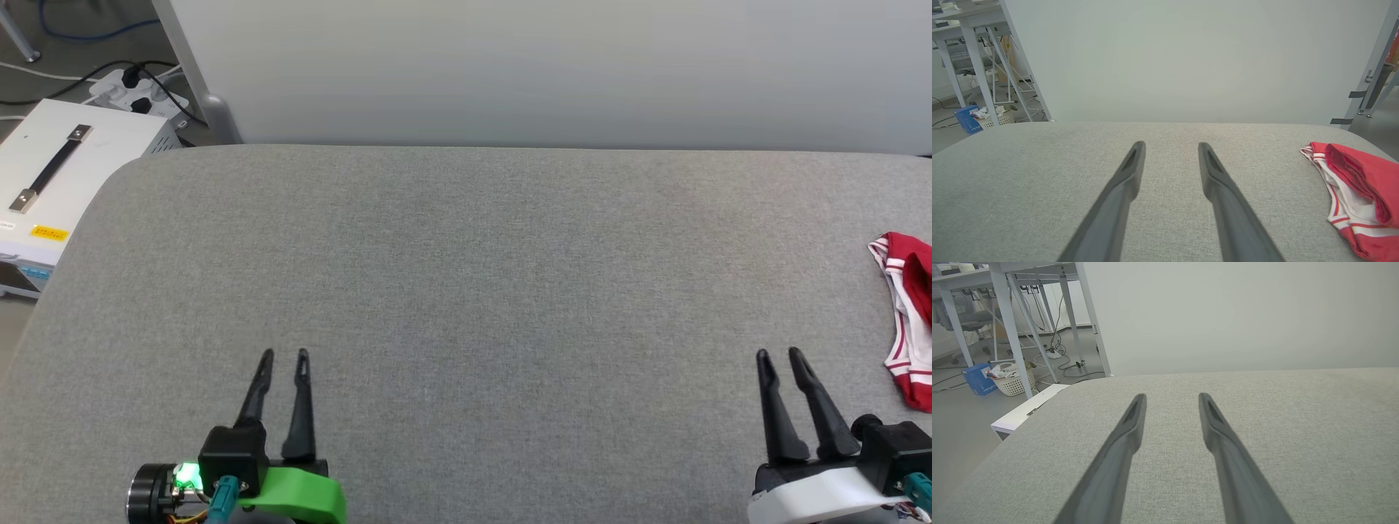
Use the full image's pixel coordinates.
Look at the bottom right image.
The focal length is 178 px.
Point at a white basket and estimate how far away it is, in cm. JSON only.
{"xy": [1010, 380], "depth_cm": 115.8}
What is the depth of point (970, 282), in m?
0.96
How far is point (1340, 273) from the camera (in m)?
0.49
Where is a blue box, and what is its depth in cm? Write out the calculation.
Position in the image: (977, 378)
Opposite edges: (974, 365), (987, 393)
Size in the image = √((987 − 974)² + (393 − 365)²) = 31 px
Actual size ≈ 22.5 cm
Distance = focal length × actual size / size in the image = 178 × 22.5 / 31 = 129.2 cm
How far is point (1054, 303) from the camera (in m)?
2.59
